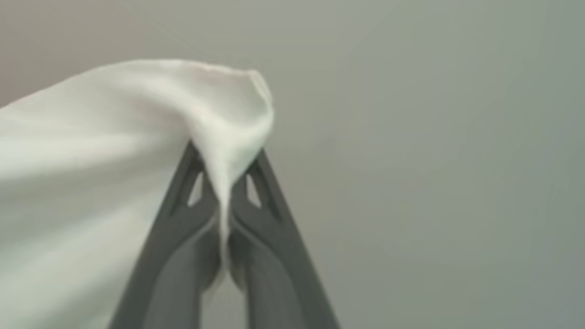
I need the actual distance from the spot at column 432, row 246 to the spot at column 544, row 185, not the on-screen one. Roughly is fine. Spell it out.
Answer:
four inches
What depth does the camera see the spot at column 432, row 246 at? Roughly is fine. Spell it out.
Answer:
seventeen inches
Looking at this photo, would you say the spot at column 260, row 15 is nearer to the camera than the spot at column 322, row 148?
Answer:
yes
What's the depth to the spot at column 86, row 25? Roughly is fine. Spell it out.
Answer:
eleven inches
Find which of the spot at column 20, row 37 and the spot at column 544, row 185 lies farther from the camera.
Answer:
the spot at column 544, row 185
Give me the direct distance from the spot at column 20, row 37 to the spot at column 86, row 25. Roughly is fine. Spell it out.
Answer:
two inches
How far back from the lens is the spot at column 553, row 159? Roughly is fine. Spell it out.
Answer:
fifteen inches
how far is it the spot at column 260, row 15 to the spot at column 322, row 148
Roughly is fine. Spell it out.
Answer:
four inches
